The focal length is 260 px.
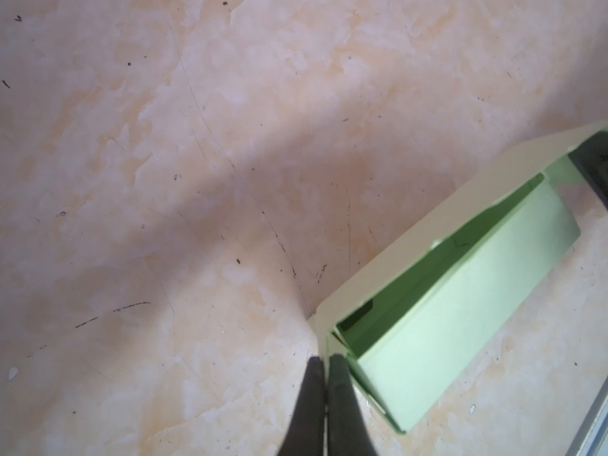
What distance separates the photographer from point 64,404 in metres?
0.188

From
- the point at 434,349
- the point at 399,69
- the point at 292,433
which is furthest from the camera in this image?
the point at 399,69

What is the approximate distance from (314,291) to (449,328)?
11.5 centimetres

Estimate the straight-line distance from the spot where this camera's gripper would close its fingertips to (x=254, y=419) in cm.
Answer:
14.3

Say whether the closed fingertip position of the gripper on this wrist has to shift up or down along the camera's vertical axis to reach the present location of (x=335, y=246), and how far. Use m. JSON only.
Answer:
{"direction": "up", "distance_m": 0.035}

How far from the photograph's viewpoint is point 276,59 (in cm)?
22.8

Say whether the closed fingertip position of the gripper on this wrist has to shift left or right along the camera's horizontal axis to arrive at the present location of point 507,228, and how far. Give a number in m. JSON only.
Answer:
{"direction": "right", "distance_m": 0.097}

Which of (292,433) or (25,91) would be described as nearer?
(292,433)

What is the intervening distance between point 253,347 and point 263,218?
0.310 ft

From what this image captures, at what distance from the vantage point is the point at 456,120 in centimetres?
24.6

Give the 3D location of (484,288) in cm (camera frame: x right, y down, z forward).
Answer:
(9.0, 2.8, 12.1)

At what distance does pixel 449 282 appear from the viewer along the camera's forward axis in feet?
0.381

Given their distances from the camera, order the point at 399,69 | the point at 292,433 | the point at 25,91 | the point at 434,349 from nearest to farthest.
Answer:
the point at 292,433, the point at 434,349, the point at 25,91, the point at 399,69

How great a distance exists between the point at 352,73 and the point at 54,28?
9.16 inches

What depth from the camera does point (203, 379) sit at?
199 mm

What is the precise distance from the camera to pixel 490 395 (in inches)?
8.84

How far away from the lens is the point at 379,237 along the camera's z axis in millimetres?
225

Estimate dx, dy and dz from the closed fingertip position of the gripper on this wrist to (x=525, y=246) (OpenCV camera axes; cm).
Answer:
(10.9, -4.1, 3.1)

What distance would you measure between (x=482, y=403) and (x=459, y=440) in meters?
0.036

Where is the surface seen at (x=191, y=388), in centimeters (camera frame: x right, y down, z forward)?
(-8.1, 10.9, 19.7)

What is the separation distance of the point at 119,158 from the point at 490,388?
364 mm

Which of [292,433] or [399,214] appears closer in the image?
[292,433]

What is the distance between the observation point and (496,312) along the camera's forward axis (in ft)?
0.401

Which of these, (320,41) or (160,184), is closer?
(160,184)

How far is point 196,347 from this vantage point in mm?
200

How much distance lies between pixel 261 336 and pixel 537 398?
10.58 inches

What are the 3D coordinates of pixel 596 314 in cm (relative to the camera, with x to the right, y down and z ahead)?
(31.1, 8.6, 24.7)
